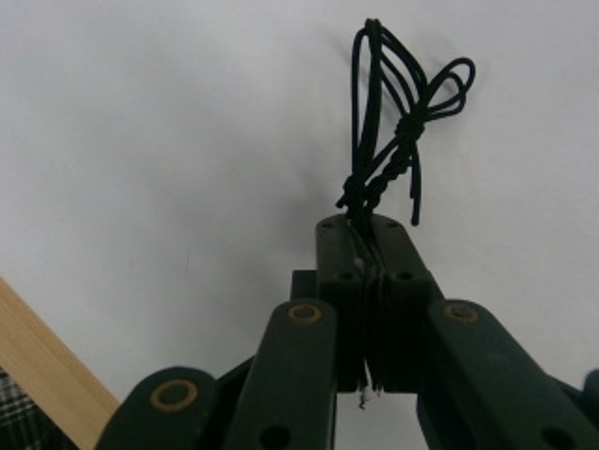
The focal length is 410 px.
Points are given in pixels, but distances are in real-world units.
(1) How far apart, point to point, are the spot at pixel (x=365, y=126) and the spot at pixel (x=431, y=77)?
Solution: 3 centimeters
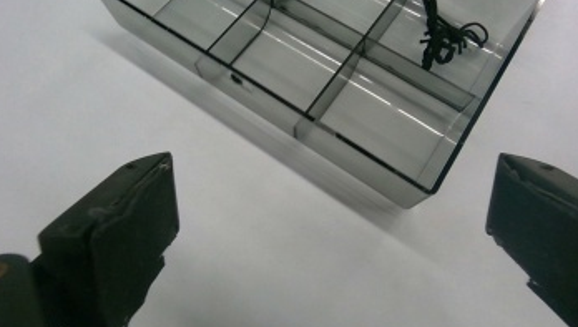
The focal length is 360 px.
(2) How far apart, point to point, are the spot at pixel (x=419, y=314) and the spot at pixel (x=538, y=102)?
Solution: 13 centimeters
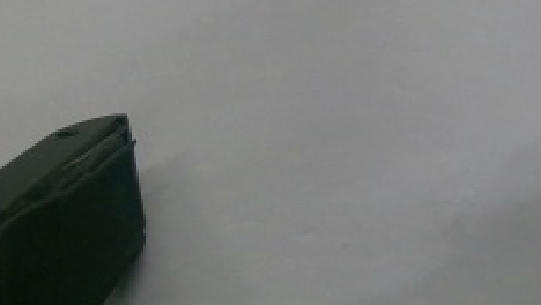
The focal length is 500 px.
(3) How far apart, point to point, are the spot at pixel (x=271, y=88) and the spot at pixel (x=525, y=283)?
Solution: 8 centimeters
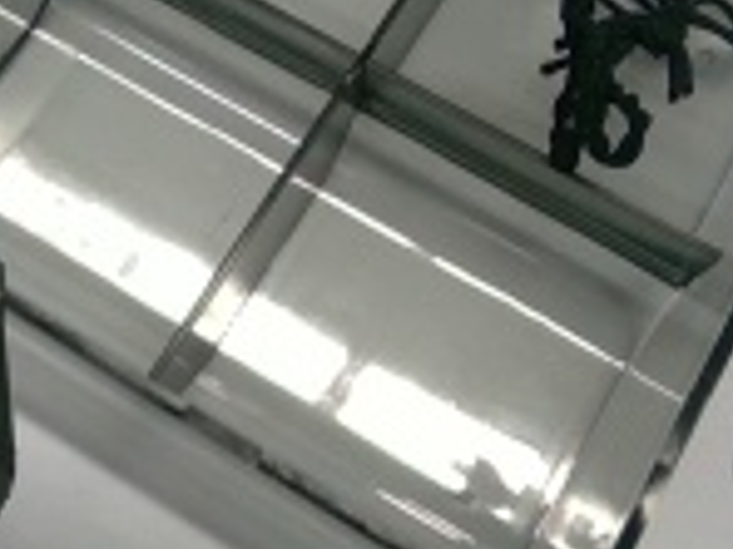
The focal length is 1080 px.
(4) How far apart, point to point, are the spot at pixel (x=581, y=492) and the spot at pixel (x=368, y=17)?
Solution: 9 centimeters
